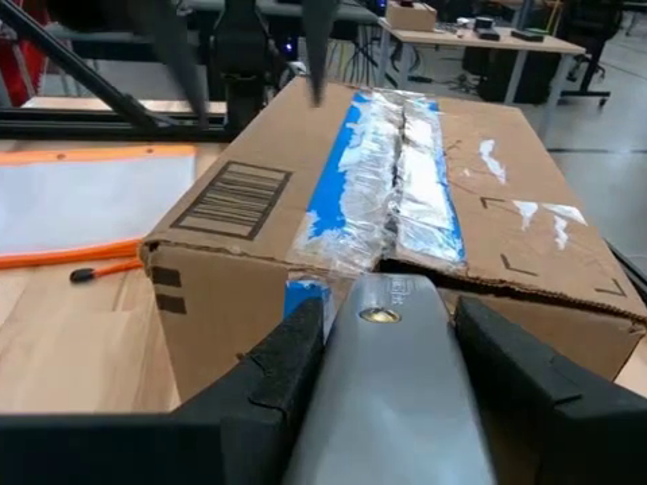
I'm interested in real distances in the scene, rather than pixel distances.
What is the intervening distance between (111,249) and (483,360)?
347 mm

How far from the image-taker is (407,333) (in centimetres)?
8.4

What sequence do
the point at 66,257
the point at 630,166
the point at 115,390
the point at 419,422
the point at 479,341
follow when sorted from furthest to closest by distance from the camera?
the point at 630,166, the point at 66,257, the point at 115,390, the point at 479,341, the point at 419,422

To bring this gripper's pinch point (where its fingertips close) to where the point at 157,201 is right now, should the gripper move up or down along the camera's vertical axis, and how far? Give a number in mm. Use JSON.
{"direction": "up", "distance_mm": 58}

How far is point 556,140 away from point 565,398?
3.02 metres

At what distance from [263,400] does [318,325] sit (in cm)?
3.0

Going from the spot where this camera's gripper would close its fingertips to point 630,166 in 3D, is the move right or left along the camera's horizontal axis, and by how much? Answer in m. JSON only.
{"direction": "right", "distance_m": 1.748}

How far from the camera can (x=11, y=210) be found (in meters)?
0.41

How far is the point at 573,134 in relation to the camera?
2730 millimetres

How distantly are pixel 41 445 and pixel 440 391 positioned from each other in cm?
5.2

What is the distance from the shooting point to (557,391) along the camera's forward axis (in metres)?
0.06

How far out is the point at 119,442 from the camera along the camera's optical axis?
0.04 m

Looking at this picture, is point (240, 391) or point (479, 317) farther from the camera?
point (479, 317)

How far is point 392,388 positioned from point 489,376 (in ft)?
0.07

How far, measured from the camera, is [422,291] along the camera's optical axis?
104 mm

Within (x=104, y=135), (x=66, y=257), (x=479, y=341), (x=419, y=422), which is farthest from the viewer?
(x=104, y=135)

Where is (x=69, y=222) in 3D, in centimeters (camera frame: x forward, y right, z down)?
(39.6, -22.3, -1.7)

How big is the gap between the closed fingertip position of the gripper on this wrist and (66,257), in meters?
0.33

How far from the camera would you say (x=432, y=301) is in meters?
0.10

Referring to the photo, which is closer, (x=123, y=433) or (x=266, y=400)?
(x=123, y=433)

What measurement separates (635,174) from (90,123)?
2.73m

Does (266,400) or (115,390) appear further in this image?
(115,390)

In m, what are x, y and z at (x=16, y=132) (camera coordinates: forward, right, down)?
(0.541, -0.367, -0.132)

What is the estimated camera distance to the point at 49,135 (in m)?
0.54

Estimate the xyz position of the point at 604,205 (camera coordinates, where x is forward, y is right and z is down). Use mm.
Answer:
(2087, 1385, -183)

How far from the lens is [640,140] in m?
2.69

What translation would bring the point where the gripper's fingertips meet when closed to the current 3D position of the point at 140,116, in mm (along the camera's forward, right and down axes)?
(444, -241, -174)
